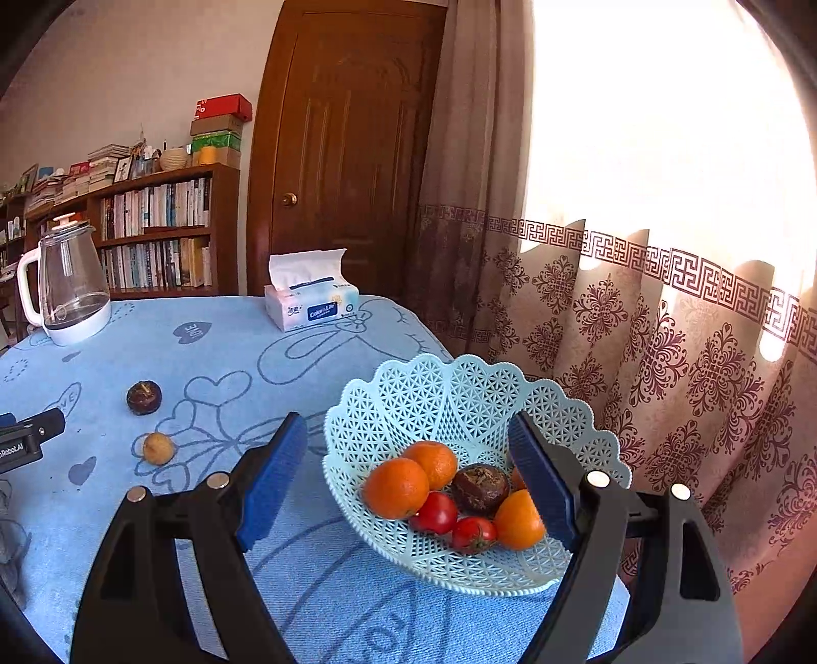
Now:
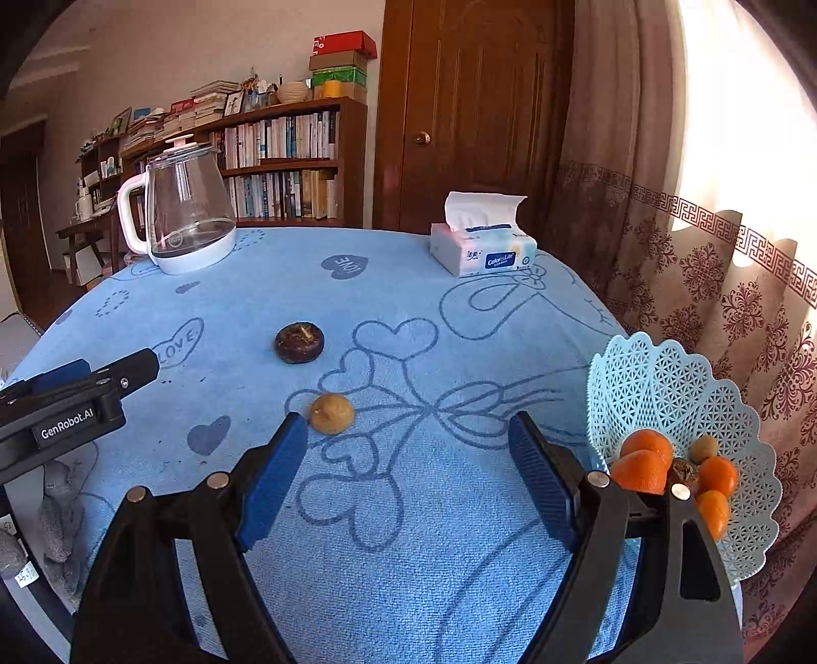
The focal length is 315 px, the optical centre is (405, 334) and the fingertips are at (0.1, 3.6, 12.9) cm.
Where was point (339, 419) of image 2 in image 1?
[164, 454]
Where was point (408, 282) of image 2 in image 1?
[238, 341]
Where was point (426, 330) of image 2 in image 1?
[242, 380]
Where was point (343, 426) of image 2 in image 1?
[167, 458]
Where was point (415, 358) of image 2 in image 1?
[228, 404]
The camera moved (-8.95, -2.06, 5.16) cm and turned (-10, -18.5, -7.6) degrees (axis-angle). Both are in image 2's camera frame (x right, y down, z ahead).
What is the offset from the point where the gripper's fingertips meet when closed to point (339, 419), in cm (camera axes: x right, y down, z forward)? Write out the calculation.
In image 1: (164, 454)
Lens distortion: too large to triangulate
Estimated depth ≈ 18.6 cm
Right of the camera ≈ -4.0 cm
Down from the camera ≈ 5.2 cm
Offset = (right, down, depth) - fingertips = (-4.0, 5.2, 18.6) - (0.1, 3.6, 12.9) = (-4.1, 1.6, 5.7) cm
Is that point where the fingertips would close? no
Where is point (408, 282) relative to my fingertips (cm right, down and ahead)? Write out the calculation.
In image 1: (238, 341)
Lens distortion: too large to triangulate
Estimated depth ≈ 36.6 cm
Right of the camera ≈ 0.4 cm
Down from the camera ≈ -6.2 cm
Offset = (right, down, depth) - fingertips = (0.4, -6.2, 36.6) - (0.1, 3.6, 12.9) = (0.3, -9.8, 23.7) cm
Is that point where the fingertips would close? no
